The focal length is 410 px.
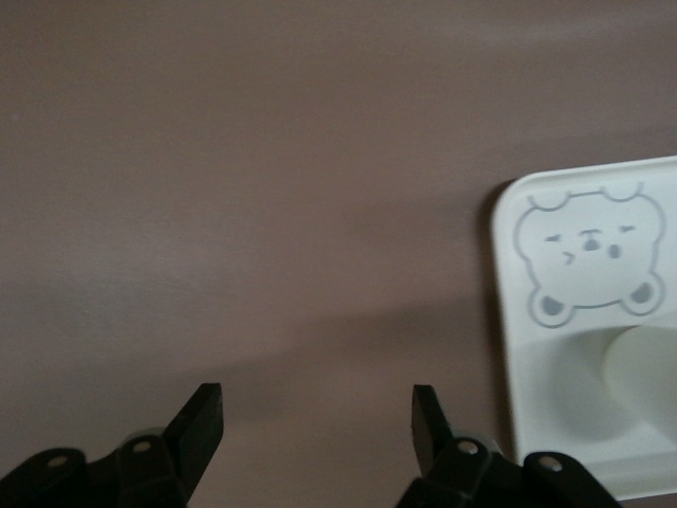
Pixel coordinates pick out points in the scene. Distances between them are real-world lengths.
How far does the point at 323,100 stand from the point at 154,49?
0.374ft

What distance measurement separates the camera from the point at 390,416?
276mm

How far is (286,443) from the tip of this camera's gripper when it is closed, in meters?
0.129

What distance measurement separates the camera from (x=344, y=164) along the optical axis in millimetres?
270

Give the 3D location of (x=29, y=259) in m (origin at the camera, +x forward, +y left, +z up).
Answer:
(0.266, 0.205, -0.001)

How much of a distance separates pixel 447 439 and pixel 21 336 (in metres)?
0.285

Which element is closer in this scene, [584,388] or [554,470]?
[554,470]

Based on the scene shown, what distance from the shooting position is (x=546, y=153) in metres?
0.274

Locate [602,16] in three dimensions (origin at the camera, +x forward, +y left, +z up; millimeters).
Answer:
(273, -175, 162)

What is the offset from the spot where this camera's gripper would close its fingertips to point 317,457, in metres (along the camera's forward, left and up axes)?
(0.111, 0.006, -0.072)

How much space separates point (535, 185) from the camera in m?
0.270

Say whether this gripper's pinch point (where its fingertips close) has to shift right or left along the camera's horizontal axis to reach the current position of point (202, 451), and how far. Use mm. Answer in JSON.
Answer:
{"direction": "left", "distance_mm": 35}

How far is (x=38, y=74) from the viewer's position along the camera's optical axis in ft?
0.862

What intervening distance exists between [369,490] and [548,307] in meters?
0.173

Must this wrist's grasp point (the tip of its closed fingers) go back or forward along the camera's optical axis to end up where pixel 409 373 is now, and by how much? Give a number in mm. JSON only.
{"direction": "forward", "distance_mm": 111}

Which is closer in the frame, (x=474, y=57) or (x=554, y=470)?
(x=554, y=470)

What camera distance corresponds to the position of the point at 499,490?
0.331 ft

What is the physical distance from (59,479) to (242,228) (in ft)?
0.617

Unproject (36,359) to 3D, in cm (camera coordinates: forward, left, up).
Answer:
(26.8, 20.1, -6.6)

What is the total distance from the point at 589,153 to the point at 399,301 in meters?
0.163

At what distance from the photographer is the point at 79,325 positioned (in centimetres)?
26.8

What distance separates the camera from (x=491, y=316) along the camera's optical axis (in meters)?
0.276

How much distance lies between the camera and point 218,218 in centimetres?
26.9

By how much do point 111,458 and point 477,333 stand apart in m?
0.225
